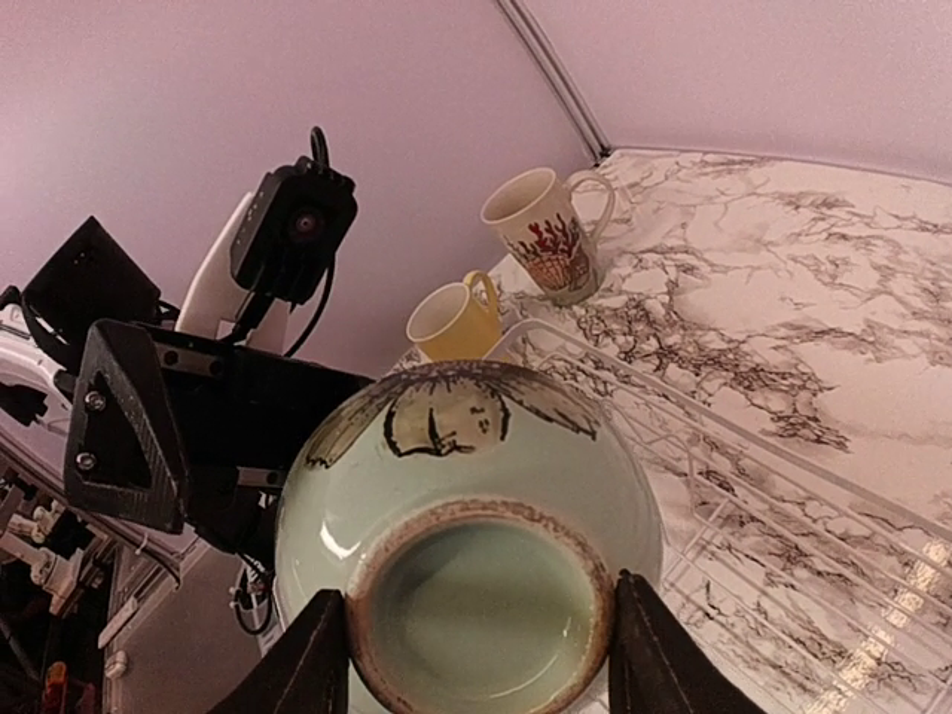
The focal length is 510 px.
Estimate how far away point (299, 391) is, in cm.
20.5
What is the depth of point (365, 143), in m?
0.677
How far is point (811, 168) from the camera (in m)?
0.471
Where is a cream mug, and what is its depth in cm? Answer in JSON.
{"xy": [548, 231], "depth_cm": 50.5}
